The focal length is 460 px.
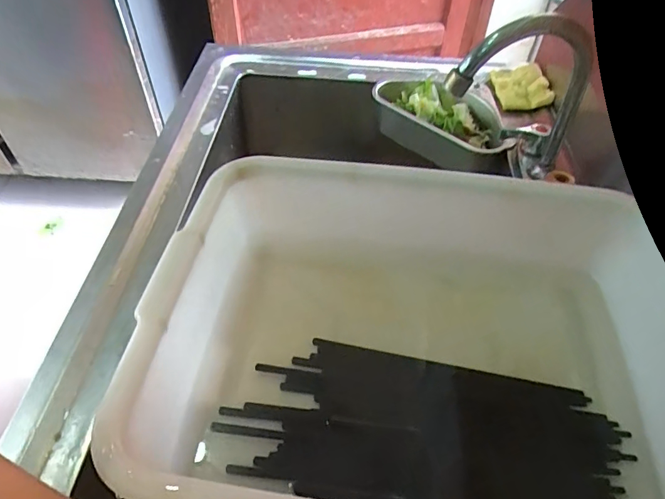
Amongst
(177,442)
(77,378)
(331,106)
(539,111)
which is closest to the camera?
(177,442)

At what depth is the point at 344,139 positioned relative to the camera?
865 millimetres

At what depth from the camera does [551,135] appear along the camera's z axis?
51.5cm

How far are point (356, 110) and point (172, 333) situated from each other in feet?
1.843

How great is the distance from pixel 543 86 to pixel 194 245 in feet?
1.896

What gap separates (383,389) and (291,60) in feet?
1.914

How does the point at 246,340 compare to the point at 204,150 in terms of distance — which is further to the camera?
the point at 204,150

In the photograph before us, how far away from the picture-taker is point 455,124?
667 mm

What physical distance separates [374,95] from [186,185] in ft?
0.987

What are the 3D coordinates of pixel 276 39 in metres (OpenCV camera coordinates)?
(-0.164, -0.618, 1.348)

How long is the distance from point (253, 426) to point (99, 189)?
144.1 cm

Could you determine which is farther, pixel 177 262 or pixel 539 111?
pixel 539 111

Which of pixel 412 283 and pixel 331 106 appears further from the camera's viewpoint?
pixel 331 106

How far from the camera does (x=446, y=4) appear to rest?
1343mm

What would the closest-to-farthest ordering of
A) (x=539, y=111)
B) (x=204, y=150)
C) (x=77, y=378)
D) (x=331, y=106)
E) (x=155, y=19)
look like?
1. (x=77, y=378)
2. (x=204, y=150)
3. (x=539, y=111)
4. (x=331, y=106)
5. (x=155, y=19)

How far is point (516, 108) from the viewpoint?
26.26 inches

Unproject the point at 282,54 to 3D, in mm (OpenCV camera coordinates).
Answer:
(-82, -322, 755)

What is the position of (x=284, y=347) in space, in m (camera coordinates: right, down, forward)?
(-0.044, 0.089, 0.414)

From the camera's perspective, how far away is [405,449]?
1.161 ft

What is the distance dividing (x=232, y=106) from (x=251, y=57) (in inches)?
5.13

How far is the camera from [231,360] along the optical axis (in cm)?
40.1

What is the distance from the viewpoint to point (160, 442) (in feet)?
1.094

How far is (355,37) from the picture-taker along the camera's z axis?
1337 millimetres
